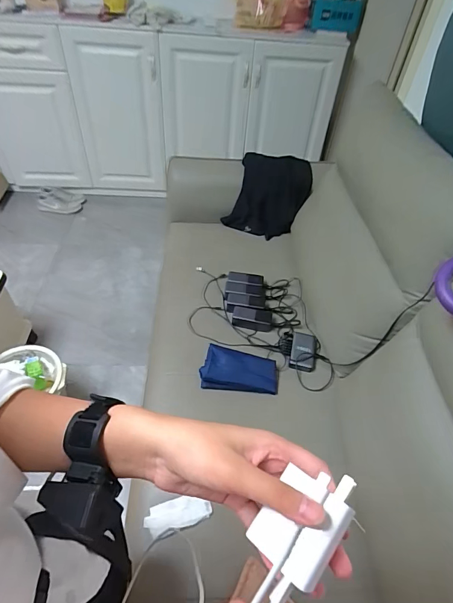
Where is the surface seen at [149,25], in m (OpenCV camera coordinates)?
(-0.416, -1.483, 1.981)

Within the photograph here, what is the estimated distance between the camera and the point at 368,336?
1.059 metres

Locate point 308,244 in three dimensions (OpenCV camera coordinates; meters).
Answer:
(0.342, -0.241, 1.546)

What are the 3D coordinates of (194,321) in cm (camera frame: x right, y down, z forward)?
(-11.2, 7.0, 127.8)

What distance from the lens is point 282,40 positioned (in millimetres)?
1828

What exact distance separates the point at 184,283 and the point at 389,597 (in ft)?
3.479

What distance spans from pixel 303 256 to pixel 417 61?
2.991 feet

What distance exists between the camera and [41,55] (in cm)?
199.8

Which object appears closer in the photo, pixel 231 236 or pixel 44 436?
pixel 44 436

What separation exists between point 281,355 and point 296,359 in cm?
5.2

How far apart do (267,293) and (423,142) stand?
71.5cm

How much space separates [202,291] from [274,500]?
44.89 inches

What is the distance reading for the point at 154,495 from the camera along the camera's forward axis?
0.896 meters

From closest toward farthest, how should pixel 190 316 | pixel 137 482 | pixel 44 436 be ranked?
1. pixel 44 436
2. pixel 137 482
3. pixel 190 316

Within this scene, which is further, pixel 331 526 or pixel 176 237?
pixel 176 237

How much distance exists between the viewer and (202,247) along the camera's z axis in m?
1.626

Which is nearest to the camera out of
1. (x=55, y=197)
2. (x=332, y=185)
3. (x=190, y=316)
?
(x=190, y=316)

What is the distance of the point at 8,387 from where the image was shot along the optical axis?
1.138 ft

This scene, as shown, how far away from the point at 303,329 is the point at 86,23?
195.6 centimetres

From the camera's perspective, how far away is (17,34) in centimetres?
193.8

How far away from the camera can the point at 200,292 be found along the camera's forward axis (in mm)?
1359

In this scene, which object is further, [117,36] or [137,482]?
[117,36]

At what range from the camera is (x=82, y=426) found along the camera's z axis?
11.86 inches
